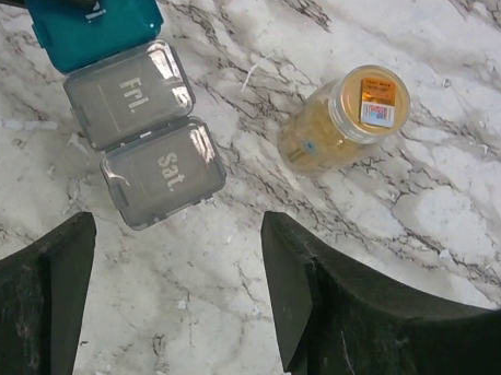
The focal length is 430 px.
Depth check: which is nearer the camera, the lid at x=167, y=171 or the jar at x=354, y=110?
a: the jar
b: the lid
b
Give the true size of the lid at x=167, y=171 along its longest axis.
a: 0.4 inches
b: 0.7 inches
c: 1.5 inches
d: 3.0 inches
c
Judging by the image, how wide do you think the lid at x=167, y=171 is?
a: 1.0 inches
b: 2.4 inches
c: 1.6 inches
a
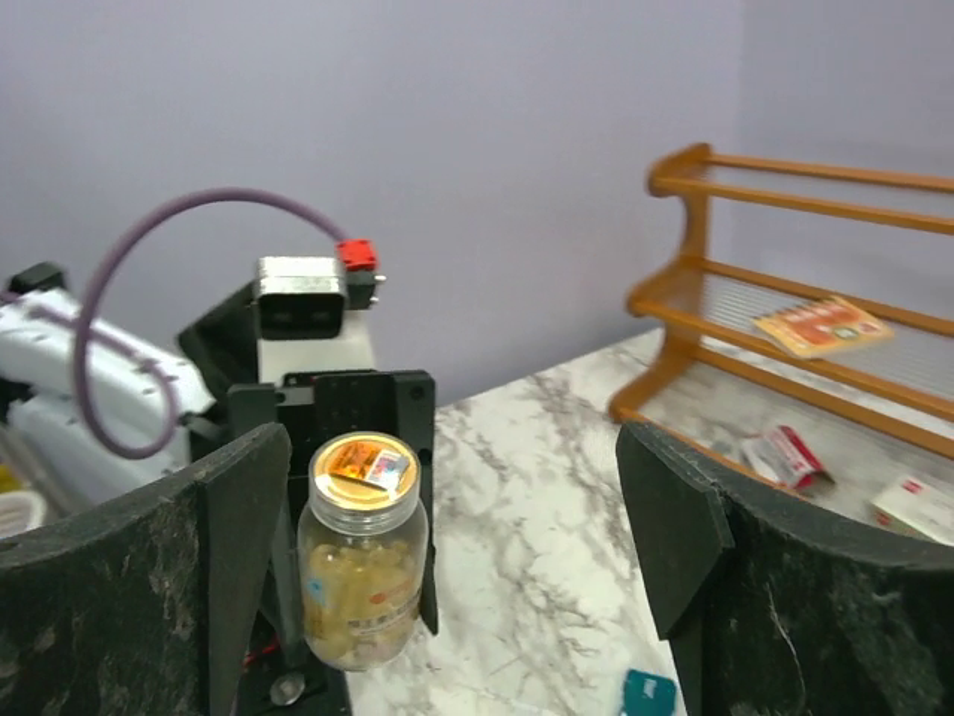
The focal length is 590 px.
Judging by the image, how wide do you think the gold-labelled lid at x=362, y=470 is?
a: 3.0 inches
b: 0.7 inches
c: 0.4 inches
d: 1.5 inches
d
